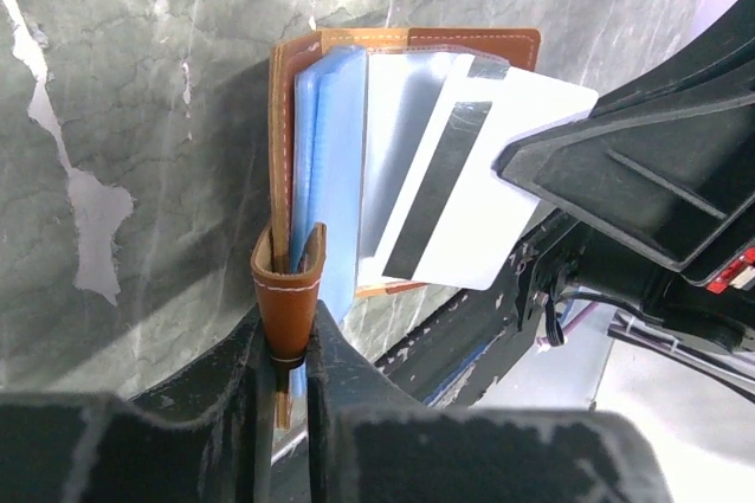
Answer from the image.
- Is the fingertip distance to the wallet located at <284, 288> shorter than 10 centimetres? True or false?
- true
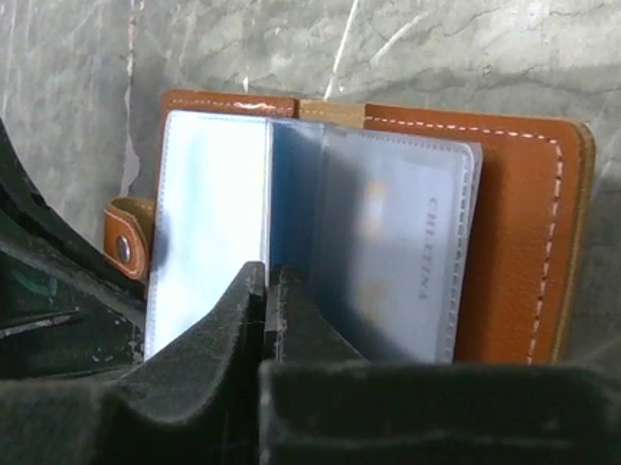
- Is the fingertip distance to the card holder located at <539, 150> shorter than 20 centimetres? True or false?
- true
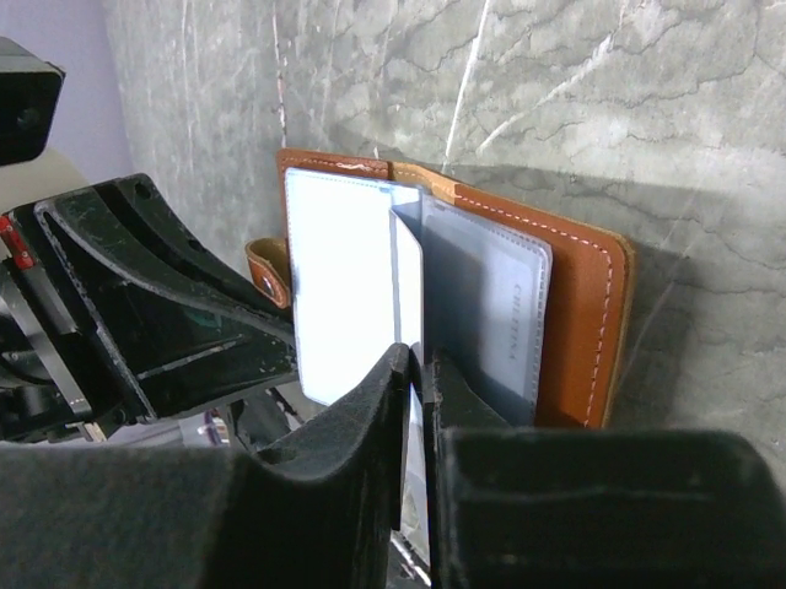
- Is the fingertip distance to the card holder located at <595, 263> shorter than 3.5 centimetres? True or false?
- false
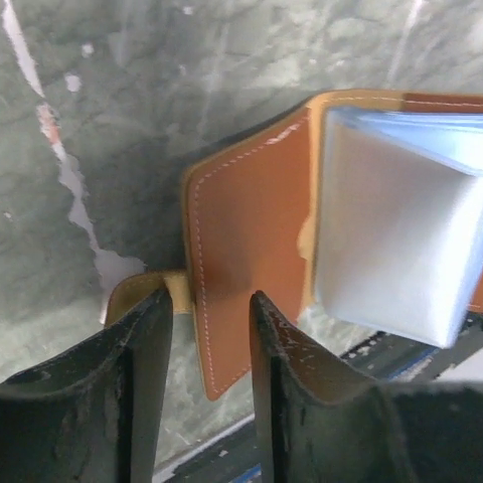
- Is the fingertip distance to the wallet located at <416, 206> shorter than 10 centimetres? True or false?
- true
